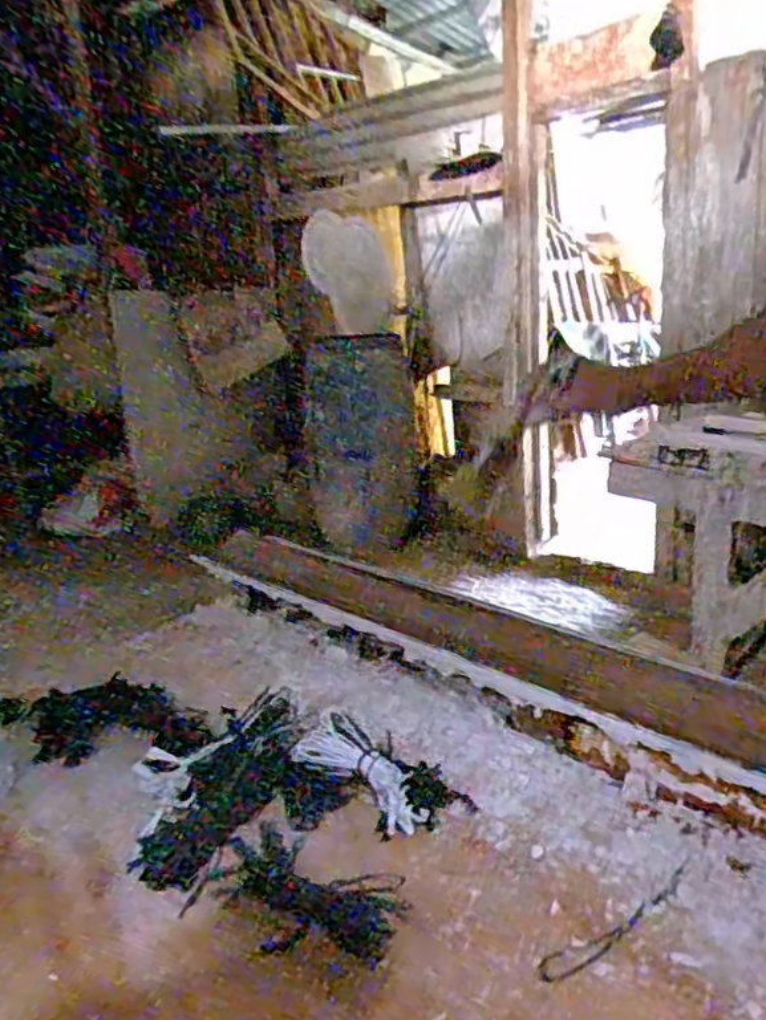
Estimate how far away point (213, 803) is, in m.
0.587
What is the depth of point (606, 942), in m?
0.502
